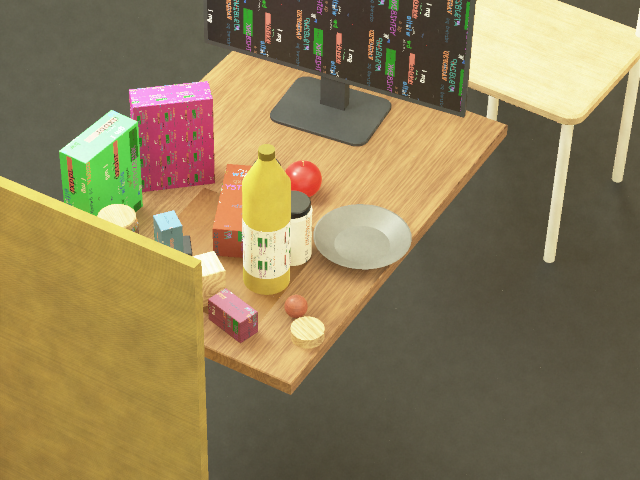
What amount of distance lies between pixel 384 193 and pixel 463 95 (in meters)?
0.25

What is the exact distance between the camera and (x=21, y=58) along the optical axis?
5102 mm

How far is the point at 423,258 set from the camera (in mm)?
4506

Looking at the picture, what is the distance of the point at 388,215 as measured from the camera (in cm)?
351.2

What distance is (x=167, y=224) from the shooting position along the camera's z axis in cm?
322.7

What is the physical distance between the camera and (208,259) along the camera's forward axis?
3.32 m

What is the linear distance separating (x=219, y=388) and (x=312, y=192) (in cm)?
77.9

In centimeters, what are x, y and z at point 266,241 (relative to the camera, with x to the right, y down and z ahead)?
(-9.7, 0.3, 328.0)

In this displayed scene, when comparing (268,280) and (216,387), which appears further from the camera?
(216,387)

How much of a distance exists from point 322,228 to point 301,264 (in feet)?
0.31

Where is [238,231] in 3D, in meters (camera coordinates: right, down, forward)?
(-0.153, -0.016, 3.398)

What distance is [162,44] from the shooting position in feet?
16.95

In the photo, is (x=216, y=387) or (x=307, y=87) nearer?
(x=307, y=87)

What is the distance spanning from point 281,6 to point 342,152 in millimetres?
320

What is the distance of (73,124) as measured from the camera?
4.88 metres

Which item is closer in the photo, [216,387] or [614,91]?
[216,387]

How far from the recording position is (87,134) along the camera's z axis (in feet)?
11.08
